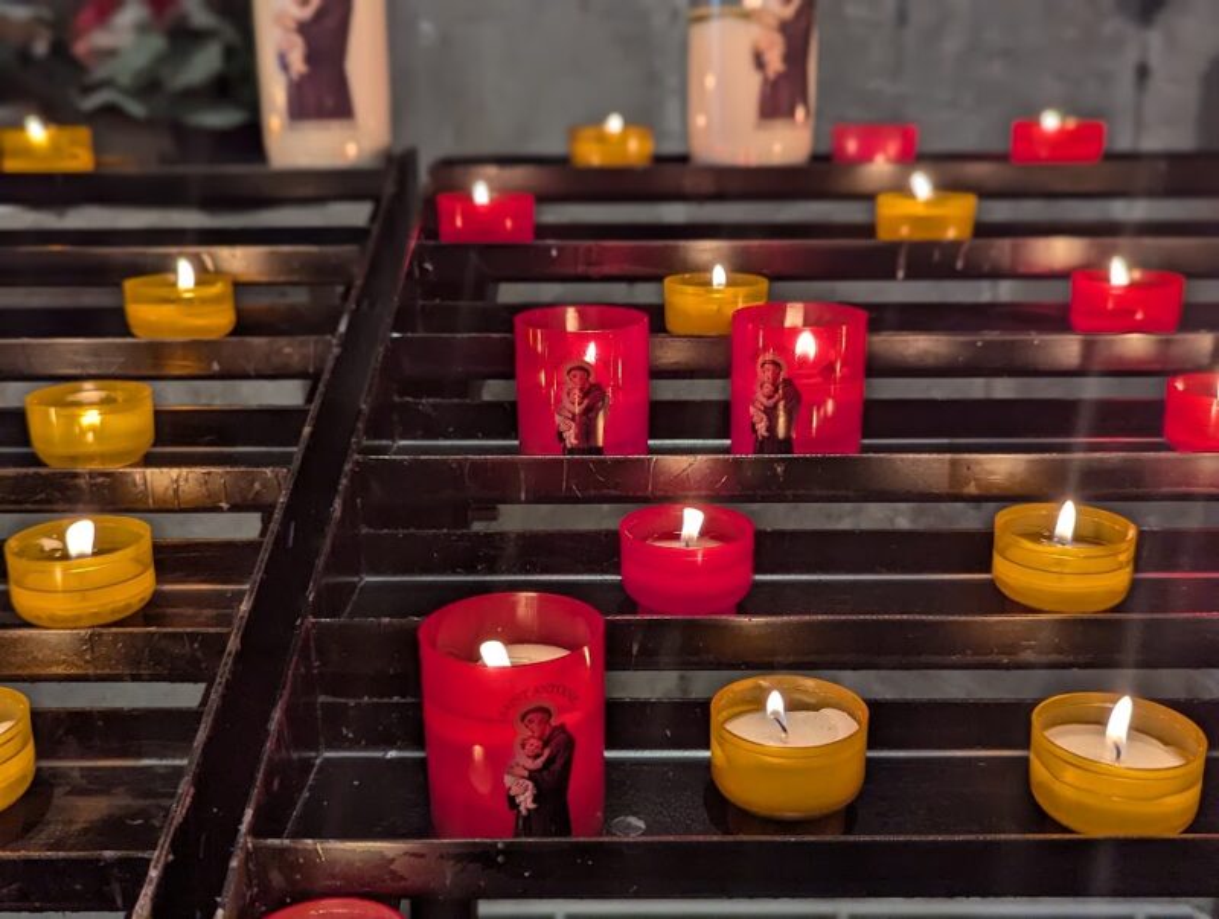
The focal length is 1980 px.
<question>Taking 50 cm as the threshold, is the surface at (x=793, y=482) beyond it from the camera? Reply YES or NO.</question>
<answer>YES</answer>
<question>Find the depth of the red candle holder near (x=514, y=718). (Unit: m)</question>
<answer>It's about 0.590 m away.</answer>
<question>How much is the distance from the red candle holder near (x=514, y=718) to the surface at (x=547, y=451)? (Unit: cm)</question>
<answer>Somewhere around 17.6 cm.</answer>
